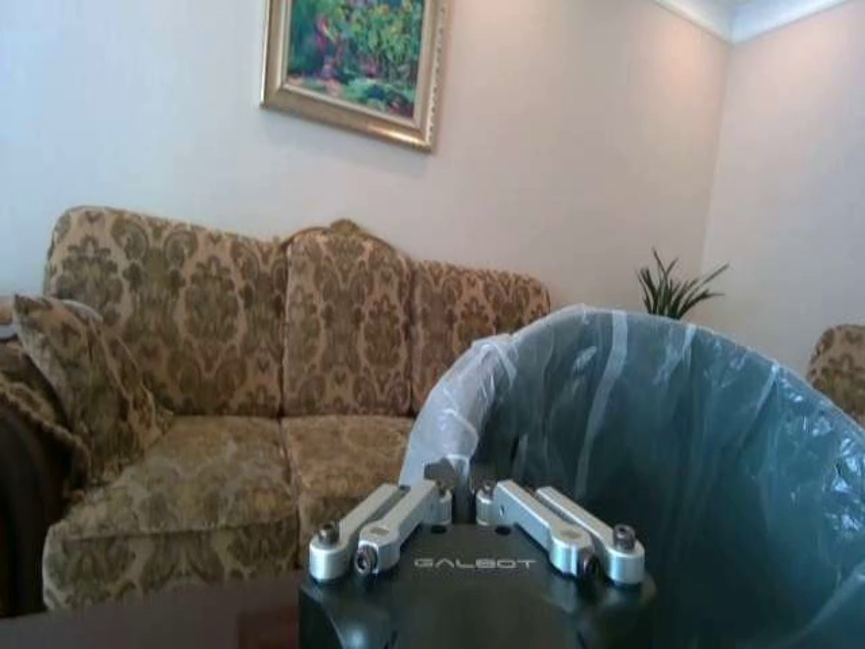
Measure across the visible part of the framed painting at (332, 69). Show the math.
True span ≈ 80.0 cm
Edges: (264, 66), (440, 75)
Span in pixels = √((440 - 264)² + (75 - 66)²) = 176 px
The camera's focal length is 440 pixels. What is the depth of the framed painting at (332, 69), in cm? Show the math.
Depth = focal length · true span / span in pixels = 440 · 80.0 / 176 = 200.0 cm
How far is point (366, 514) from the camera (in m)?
0.16
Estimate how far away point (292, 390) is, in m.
1.67
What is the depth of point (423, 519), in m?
0.18
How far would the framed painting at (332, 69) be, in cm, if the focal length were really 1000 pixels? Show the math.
Depth = focal length · true span / span in pixels = 1000 · 80.0 / 176 = 454.5 cm
